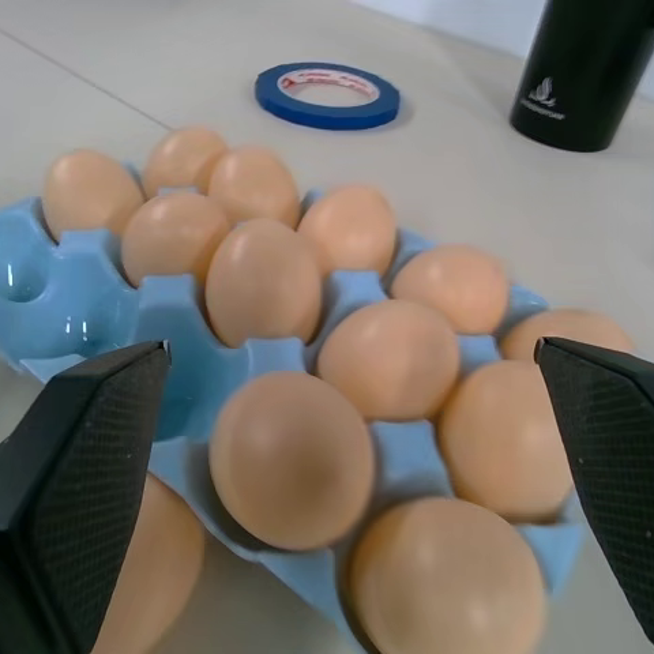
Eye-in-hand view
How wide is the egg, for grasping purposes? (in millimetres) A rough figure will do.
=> ~45 millimeters
